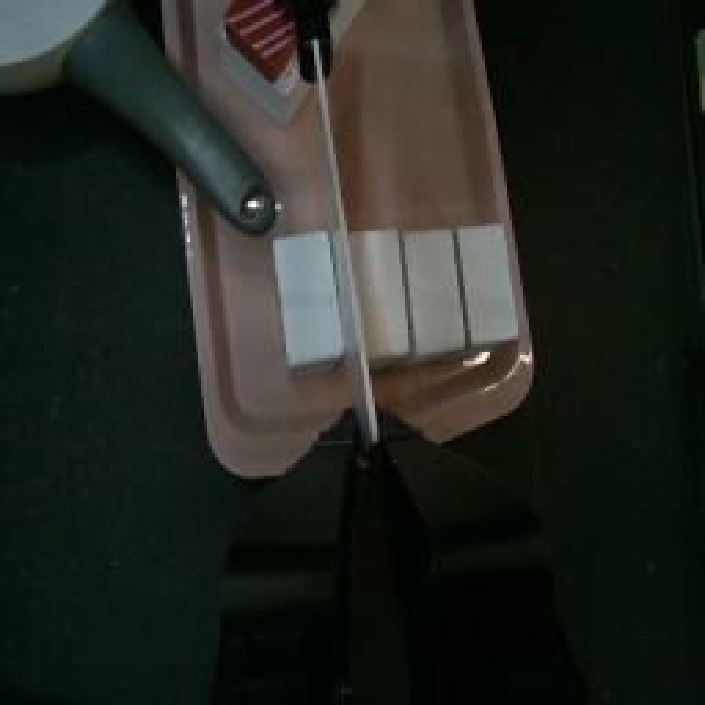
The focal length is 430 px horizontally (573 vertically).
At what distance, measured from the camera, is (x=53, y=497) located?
6.86 inches

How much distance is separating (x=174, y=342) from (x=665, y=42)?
0.970 feet

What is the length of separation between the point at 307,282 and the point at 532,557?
111 millimetres

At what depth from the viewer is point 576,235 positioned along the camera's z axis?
0.748ft

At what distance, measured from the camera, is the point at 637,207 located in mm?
235

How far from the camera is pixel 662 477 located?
0.223m

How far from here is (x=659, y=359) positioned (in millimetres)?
230

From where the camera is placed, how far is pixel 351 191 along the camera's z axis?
0.679 ft

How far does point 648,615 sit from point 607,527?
0.039 m

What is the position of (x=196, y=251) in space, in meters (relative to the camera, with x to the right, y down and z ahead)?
(-0.066, -0.033, 0.181)

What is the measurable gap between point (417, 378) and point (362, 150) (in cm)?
8.7

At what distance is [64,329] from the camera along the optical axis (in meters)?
0.180

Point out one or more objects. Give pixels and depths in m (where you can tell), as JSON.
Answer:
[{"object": "grey pan", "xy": [166, 111], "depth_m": 0.166}, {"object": "pink tray", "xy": [249, 359], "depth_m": 0.189}, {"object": "knife", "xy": [337, 249]}]

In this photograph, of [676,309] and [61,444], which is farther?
[676,309]

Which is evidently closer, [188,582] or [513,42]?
[188,582]

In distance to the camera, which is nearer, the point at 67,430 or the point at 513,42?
the point at 67,430

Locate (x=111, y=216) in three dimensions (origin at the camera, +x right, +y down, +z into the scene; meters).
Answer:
(-0.106, -0.046, 0.187)

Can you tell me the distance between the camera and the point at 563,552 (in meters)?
0.212
